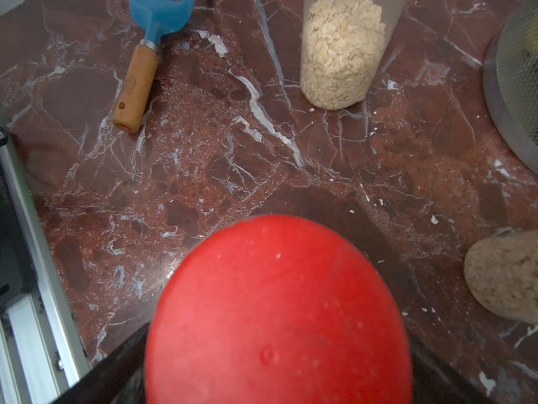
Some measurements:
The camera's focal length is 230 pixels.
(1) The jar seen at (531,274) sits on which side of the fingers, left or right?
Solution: Right.
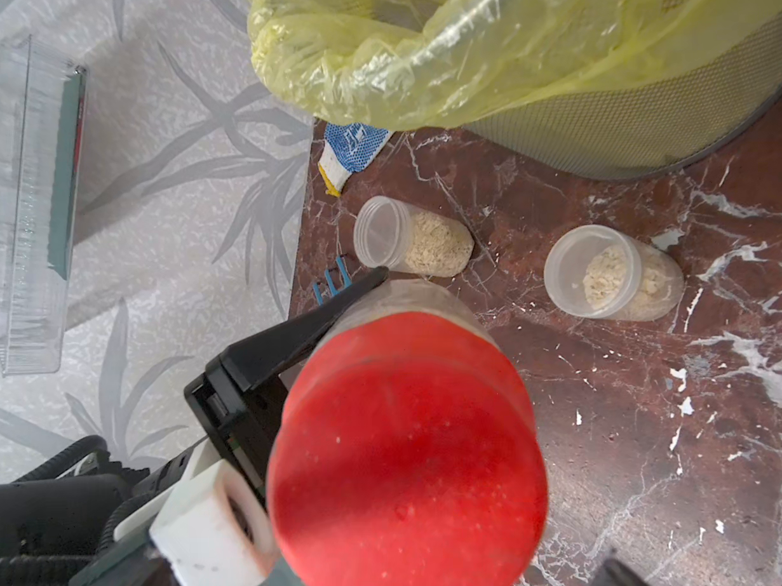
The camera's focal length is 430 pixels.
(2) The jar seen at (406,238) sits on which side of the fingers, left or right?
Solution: Right.
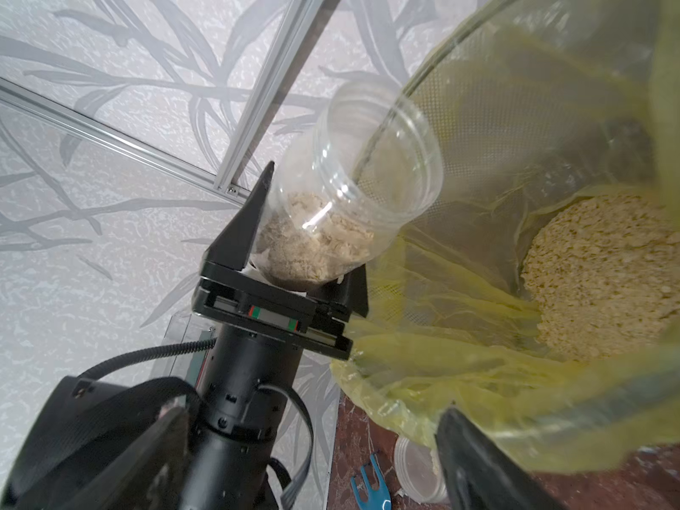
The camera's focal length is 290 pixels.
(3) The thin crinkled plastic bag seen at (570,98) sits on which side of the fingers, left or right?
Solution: Right.
